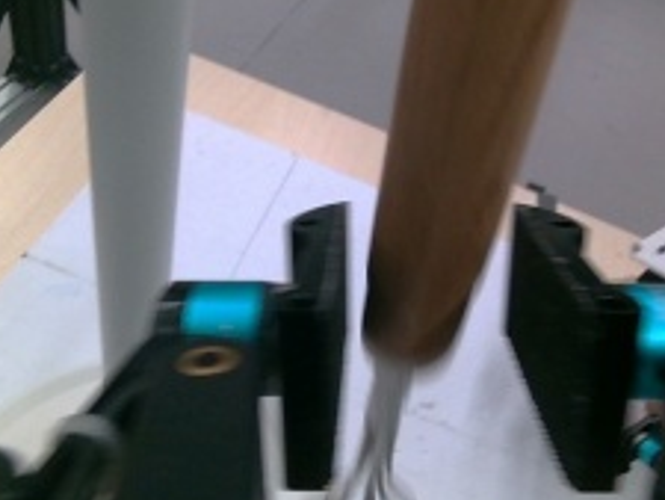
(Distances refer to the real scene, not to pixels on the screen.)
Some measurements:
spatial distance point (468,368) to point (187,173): 0.273 m
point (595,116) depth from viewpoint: 1.957 m
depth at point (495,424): 0.455 m
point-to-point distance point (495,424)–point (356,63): 1.490 m
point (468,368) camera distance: 0.479 m
